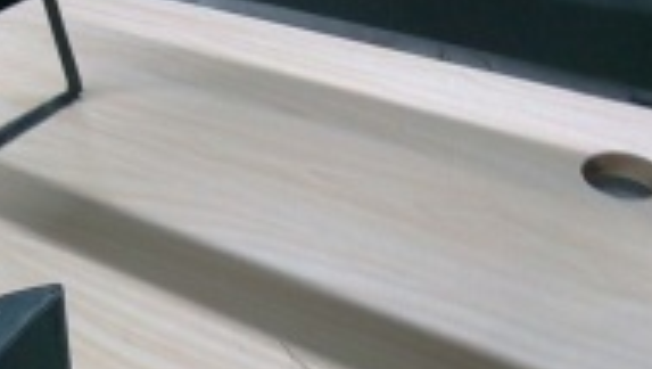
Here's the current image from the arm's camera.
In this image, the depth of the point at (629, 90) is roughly 12.5 centimetres.
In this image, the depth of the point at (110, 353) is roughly 34.8 centimetres.
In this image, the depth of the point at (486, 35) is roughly 13.5 centimetres.
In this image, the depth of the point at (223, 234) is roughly 41.8 centimetres.
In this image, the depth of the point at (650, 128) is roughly 49.2 centimetres.
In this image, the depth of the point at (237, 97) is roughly 54.4 centimetres.
